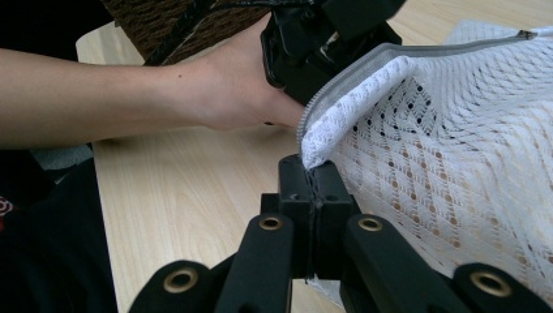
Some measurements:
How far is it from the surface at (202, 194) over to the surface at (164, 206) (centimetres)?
4
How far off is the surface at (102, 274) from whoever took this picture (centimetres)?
30
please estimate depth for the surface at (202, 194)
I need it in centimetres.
24
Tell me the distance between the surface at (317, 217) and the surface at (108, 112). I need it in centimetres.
24
